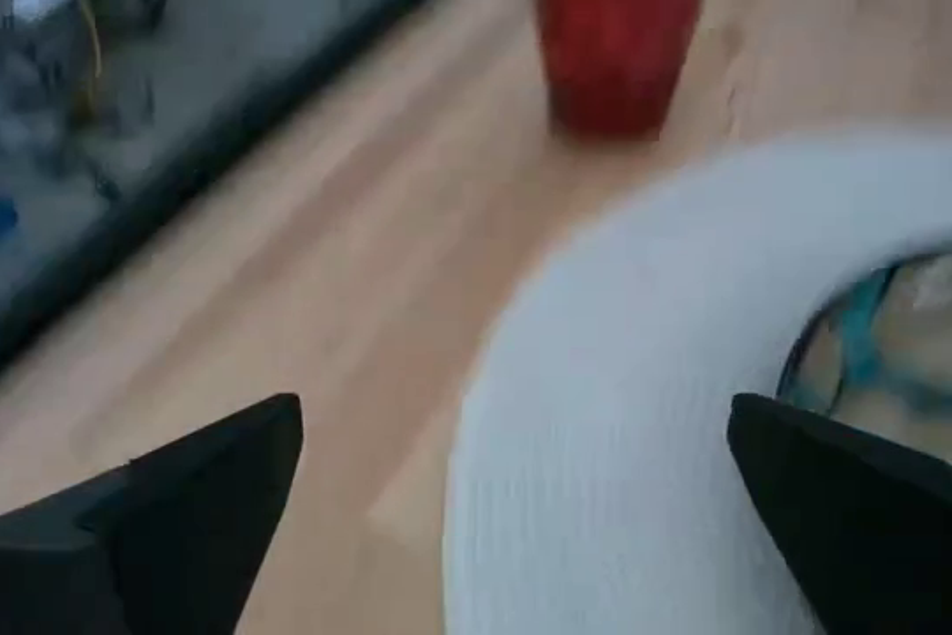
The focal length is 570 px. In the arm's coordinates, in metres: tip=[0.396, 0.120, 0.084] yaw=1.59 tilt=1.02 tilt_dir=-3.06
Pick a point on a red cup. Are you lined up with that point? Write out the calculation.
Red cup: at (612, 41)
Going straight down, the gripper lands at: (528, 560)
Offset right in the picture ≈ 0.052 m
Offset up in the picture ≈ 0.204 m
Picture right, in the arm's axes = (cos(yaw), sin(yaw)) = (cos(1.59), sin(1.59)) = (-0.019, 1.000)
Picture up, in the arm's axes = (-sin(yaw), cos(yaw)) = (-1.000, -0.019)
Move = offset right · picture right + offset up · picture up = 0.052 · (-0.019, 1.000) + 0.204 · (-1.000, -0.019) = (-0.205, 0.048) m
Target = tip + move = (0.396, 0.120) + (-0.205, 0.048) = (0.191, 0.168) m
Distance to move = √((-0.205)² + 0.048²) = 0.211 m
Lined up (within 0.02 m)? 0.211 ≥ 0.02, so no
